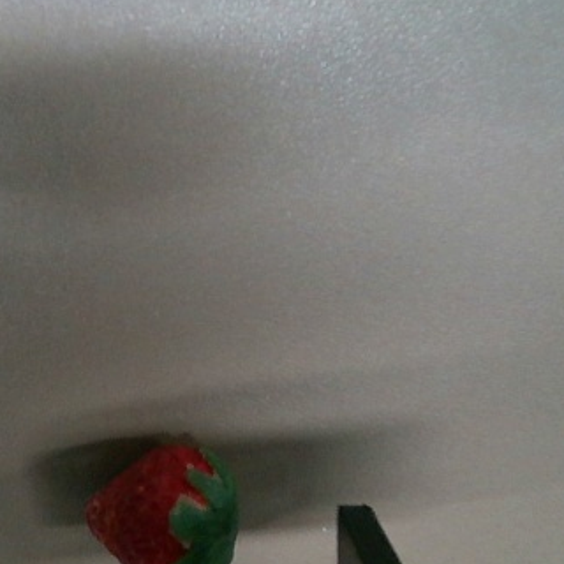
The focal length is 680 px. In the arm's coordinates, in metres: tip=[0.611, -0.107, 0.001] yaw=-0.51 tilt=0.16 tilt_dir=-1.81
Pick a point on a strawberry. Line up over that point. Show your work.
Strawberry: at (163, 515)
Where the gripper would land: (153, 525)
Offset right in the picture ≈ 0.002 m
Offset up in the picture ≈ 0.013 m
Picture right, in the arm's axes = (cos(yaw), sin(yaw)) = (cos(-0.51), sin(-0.51)) = (0.873, -0.488)
Picture up, in the arm's axes = (-sin(yaw), cos(yaw)) = (0.488, 0.873)
Move = offset right · picture right + offset up · picture up = 0.002 · (0.873, -0.488) + 0.013 · (0.488, 0.873) = (0.008, 0.010) m
Target = tip + move = (0.611, -0.107) + (0.008, 0.010) = (0.619, -0.097) m
Length of the move = √(0.008² + 0.010²) = 0.013 m
Already lined up (within 0.02 m)? 0.013 < 0.02, so yes
